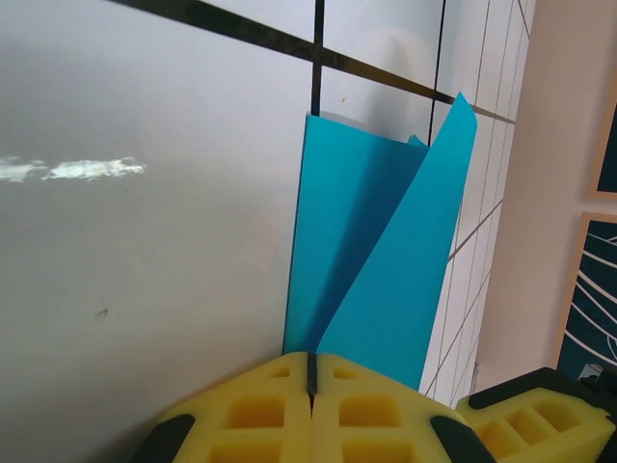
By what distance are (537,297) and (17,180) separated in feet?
2.216

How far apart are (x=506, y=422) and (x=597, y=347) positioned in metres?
0.591

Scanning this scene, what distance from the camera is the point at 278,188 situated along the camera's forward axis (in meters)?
0.083

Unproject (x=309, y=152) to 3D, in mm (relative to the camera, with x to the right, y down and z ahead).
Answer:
(1, -19, 91)

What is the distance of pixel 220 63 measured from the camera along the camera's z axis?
6.4 centimetres

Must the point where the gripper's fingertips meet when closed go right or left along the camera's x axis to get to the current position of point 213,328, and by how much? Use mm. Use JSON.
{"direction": "left", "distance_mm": 19}

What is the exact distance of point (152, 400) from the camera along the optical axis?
2.51 inches

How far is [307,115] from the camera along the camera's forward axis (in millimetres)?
88

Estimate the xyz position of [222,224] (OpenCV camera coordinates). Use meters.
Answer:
(-0.016, -0.002, 0.071)

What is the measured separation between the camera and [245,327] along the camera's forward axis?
8.2 centimetres

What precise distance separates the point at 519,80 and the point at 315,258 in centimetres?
46.2

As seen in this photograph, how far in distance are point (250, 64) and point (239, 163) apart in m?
0.018

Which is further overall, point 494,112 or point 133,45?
point 494,112

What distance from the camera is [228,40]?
6.4cm

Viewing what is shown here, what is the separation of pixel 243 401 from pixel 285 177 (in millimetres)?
46

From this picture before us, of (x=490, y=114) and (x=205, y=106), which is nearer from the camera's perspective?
(x=205, y=106)

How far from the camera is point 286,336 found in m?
0.096

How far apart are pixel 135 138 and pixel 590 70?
63.3 centimetres

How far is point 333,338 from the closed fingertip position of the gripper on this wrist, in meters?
0.013

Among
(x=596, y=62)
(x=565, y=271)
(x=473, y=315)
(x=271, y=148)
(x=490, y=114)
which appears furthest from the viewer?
(x=565, y=271)

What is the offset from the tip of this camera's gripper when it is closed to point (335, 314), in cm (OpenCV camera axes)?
(0.7, -1.2, 1.0)

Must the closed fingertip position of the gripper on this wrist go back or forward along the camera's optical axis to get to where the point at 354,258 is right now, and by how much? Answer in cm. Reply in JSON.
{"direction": "forward", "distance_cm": 2.1}

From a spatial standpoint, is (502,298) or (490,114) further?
(502,298)

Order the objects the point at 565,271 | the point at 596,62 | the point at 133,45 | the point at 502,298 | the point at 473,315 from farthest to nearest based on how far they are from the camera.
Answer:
the point at 502,298 > the point at 565,271 > the point at 596,62 > the point at 473,315 > the point at 133,45

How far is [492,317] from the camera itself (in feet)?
2.044

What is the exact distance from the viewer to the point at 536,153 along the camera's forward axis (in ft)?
1.787

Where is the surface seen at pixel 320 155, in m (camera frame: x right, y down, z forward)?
(0.003, -0.019, 0.094)
